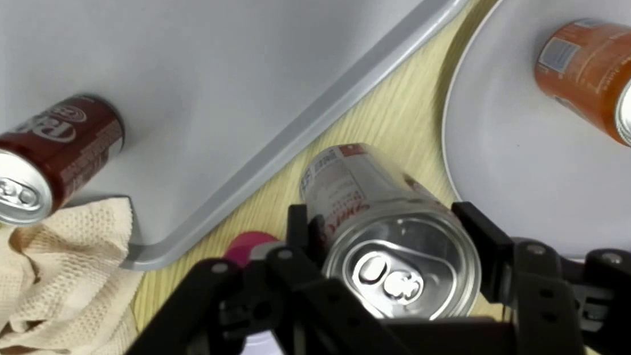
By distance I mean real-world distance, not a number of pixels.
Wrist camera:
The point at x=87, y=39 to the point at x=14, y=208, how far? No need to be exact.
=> approx 135 millimetres
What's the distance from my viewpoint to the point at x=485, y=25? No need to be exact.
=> That's 285 millimetres.
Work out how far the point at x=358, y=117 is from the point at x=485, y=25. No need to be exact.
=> 108 millimetres or so.
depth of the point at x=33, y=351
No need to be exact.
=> The depth is 411 millimetres.
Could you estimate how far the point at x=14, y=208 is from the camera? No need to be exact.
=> Roughly 255 millimetres from the viewpoint.
